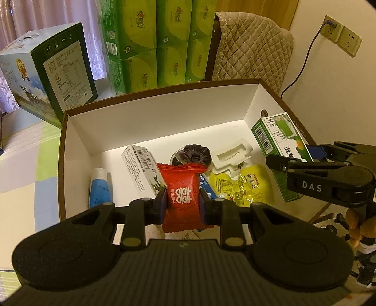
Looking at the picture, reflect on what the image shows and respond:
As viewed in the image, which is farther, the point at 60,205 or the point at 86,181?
the point at 86,181

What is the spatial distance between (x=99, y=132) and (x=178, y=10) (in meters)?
0.260

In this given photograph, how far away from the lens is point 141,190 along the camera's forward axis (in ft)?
0.775

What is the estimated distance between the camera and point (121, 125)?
0.267 meters

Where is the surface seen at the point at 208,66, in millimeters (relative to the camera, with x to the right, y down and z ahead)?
(71, -248, 478)

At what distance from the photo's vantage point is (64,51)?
22.7 cm

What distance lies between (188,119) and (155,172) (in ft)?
0.377

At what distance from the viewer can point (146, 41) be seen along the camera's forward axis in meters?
0.265

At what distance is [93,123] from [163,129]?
123mm

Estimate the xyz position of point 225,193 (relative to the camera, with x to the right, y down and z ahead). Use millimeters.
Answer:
(67, 69, 267)

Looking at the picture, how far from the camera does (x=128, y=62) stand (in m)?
0.272

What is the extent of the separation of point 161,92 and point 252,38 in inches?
16.63

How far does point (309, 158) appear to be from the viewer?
19.2cm

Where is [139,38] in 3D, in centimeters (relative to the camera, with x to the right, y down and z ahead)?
(-7.7, -19.0, 25.0)

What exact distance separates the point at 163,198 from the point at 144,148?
172 millimetres

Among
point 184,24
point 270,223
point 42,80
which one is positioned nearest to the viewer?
point 270,223

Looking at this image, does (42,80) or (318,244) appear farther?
(42,80)

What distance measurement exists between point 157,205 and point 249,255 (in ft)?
0.225

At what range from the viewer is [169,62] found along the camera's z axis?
0.338 meters

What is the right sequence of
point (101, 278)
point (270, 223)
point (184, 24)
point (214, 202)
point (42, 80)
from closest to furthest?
point (101, 278)
point (270, 223)
point (214, 202)
point (42, 80)
point (184, 24)

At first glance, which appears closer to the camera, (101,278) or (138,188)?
(101,278)

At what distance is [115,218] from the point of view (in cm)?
9.0

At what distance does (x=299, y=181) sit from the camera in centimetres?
13.0
